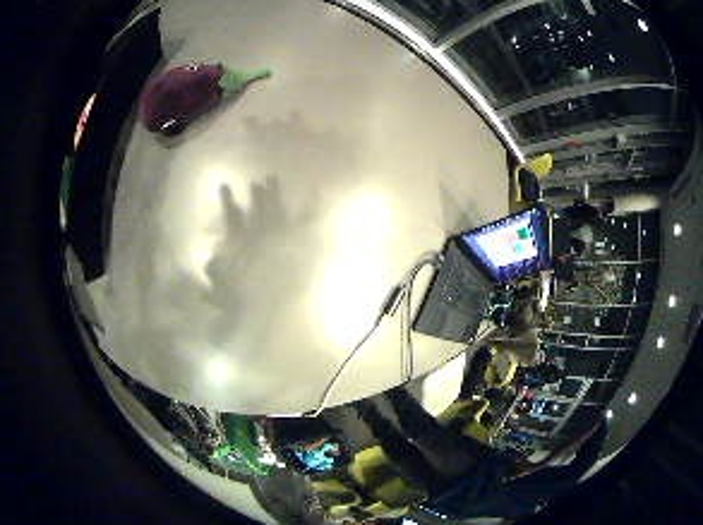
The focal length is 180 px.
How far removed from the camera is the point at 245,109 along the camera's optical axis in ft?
0.635

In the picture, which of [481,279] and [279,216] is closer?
[279,216]

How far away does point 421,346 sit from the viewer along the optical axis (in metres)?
0.436

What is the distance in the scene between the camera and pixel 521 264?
41.9 cm

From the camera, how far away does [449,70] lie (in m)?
0.840

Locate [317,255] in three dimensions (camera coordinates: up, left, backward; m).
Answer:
(0.010, 0.054, -0.291)

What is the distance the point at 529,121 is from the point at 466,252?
3.630m

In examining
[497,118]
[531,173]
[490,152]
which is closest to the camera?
[490,152]

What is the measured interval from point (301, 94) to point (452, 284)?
1.782 ft

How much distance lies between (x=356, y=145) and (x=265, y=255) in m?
0.242

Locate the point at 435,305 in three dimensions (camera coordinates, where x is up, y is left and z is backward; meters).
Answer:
(-0.113, -0.199, -0.414)

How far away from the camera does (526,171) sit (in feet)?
3.702

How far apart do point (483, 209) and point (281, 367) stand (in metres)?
0.716

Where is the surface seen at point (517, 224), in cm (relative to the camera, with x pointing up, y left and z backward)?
(6.7, -37.0, -29.4)

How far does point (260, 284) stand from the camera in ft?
0.851

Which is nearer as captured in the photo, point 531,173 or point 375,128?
point 375,128

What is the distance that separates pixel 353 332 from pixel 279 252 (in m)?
0.195

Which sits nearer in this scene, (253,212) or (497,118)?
(253,212)

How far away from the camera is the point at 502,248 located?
381 mm

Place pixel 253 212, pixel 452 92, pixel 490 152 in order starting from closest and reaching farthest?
pixel 253 212 < pixel 452 92 < pixel 490 152

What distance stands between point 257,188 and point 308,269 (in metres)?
0.142

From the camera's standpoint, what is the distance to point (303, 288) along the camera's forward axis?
0.947 ft

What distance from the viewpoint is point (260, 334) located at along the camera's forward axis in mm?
268
